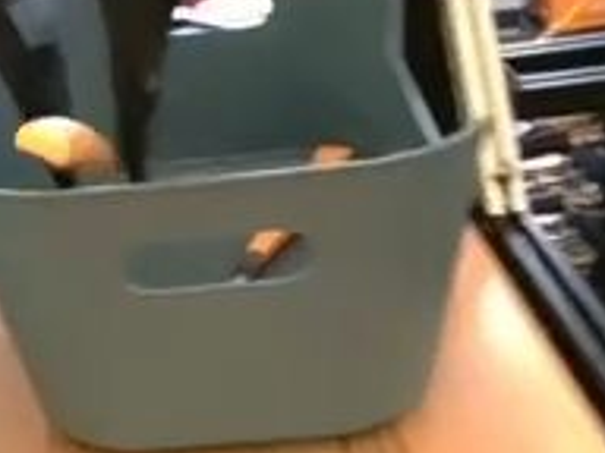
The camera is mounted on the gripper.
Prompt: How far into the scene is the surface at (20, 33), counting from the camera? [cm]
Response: 34.0 cm

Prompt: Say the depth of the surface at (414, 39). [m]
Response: 0.566 m

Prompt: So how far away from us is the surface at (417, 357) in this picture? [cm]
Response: 36.1 cm

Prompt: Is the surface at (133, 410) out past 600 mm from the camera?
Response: No

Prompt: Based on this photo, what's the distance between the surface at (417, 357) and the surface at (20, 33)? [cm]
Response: 17.5 cm

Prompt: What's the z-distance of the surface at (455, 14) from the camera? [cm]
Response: 55.5 cm

